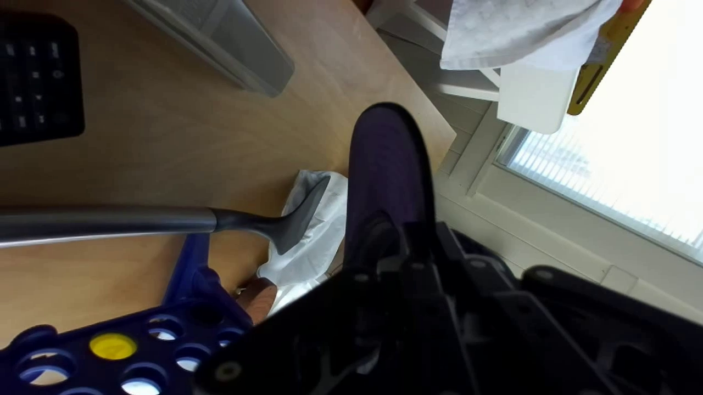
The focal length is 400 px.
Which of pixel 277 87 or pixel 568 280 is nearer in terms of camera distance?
pixel 568 280

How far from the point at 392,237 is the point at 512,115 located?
52.2 cm

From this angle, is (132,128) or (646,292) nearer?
(132,128)

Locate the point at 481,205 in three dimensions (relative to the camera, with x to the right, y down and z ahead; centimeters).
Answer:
(45.4, 1.9, 143.8)

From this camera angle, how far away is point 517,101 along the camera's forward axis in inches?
23.51

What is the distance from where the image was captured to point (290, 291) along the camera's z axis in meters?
0.497

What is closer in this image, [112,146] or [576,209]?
[112,146]

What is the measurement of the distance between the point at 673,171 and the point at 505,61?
1151 millimetres

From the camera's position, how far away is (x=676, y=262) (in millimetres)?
1204

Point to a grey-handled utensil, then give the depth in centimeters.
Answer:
(110, 221), 23.7 centimeters

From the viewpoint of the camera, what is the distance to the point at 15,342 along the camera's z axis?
0.204m

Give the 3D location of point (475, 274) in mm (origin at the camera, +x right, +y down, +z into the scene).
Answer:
(37, 23, 123)

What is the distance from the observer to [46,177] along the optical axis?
0.212 m

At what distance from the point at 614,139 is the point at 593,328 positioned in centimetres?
145.0

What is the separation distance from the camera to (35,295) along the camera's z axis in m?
0.243

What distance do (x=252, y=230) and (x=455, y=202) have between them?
122.7 cm

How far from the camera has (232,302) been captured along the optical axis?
0.992 ft

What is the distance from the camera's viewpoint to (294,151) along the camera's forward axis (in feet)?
1.219
